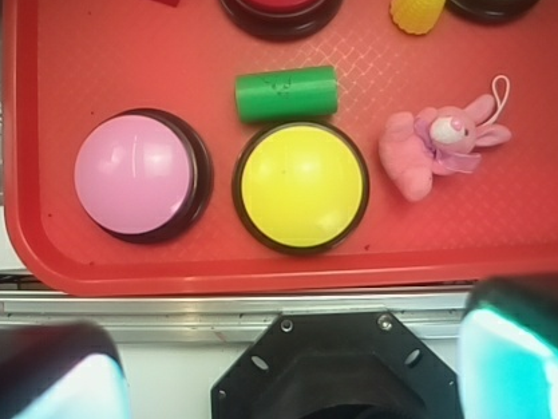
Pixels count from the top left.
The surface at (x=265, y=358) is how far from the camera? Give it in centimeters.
Maybe 28.1 cm.
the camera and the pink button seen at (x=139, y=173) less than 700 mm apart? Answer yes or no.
yes
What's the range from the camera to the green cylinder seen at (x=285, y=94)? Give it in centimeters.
Its depth is about 27.5 cm.
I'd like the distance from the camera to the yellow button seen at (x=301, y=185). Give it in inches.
I'd say 10.5 in.
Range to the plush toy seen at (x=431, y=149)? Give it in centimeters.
It's roughly 27.3 cm from the lens.
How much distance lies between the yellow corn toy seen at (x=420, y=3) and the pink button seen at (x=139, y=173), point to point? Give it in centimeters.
20.4 cm or so.
